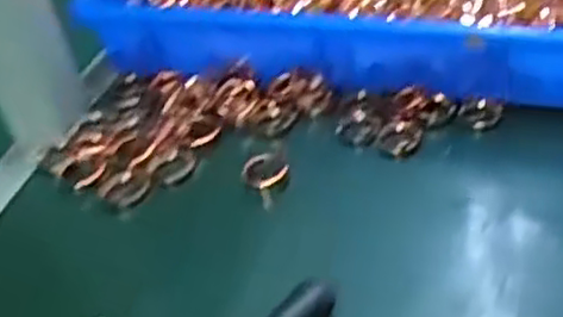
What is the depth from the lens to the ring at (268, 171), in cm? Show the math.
Opposite edges: (241, 171), (289, 171)
Physical size across the line of sight ~ 2.8 cm
Size in pixels = 289 - 241 = 48 px
Focal length ~ 810 px
Distance = focal length * physical size / size in pixels = 810 * 2.8 / 48 = 47.2 cm
